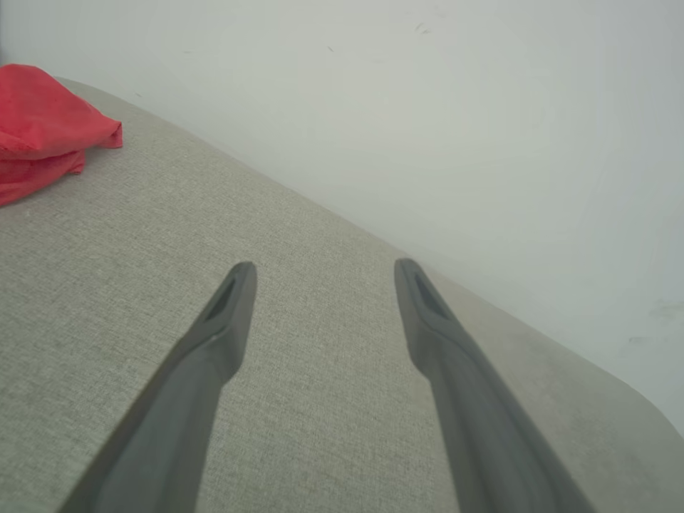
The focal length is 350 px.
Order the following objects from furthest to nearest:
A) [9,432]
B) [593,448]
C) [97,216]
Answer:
[593,448] → [97,216] → [9,432]

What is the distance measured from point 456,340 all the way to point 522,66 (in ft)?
1.94

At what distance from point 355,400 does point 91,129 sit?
313mm

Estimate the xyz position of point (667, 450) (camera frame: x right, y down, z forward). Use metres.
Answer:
(0.451, 0.270, 0.465)

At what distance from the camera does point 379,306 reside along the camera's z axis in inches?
13.94

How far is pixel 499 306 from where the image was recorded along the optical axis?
751 mm

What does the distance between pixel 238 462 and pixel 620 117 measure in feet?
2.27

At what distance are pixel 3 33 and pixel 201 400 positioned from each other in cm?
89.4

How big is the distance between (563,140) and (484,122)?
0.13 meters

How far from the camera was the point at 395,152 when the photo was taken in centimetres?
60.6

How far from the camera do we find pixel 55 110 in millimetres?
259

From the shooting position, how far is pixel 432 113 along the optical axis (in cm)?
56.5

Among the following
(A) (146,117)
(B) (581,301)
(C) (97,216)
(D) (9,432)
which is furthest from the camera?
(B) (581,301)

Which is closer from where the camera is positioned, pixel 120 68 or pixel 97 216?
pixel 97 216

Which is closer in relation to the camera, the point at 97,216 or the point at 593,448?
the point at 97,216

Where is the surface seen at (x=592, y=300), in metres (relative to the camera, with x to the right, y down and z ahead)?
(0.520, 0.091, 0.717)

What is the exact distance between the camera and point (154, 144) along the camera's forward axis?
1.257ft

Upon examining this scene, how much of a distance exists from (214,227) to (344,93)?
36.7 cm

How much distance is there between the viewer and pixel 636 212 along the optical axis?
61.0 centimetres

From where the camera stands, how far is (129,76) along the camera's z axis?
594mm

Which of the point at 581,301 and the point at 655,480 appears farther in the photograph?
the point at 581,301

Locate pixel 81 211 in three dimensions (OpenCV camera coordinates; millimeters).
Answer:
(-197, -34, 258)

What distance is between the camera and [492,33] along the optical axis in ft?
1.63
